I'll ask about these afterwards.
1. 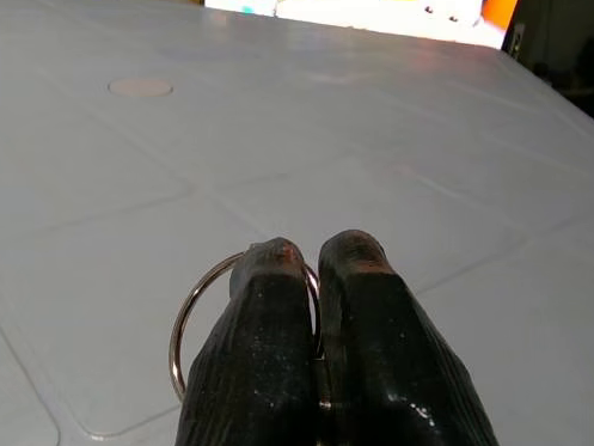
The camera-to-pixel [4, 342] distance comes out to 16 centimeters.
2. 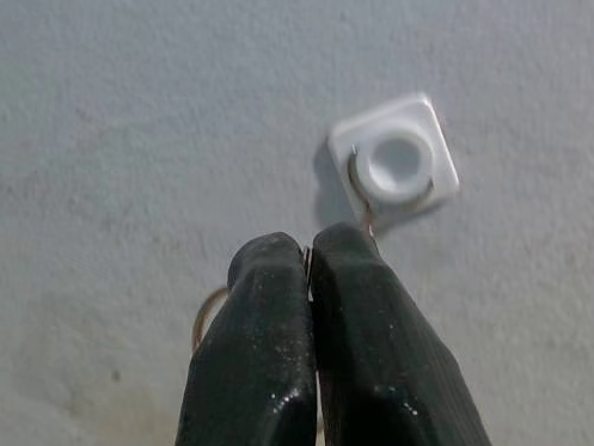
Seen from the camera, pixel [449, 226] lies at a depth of 21 centimeters.
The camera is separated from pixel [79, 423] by 24 centimeters.
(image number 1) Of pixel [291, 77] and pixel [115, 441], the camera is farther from pixel [291, 77].
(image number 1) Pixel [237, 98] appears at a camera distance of 39 centimeters.
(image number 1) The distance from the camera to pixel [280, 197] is 26 centimeters.
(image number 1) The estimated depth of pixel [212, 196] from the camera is 25 centimeters.
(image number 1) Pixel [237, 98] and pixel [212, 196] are 16 centimeters apart.
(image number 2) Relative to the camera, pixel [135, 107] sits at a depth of 21 centimeters.
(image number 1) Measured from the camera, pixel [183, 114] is 35 centimeters away.
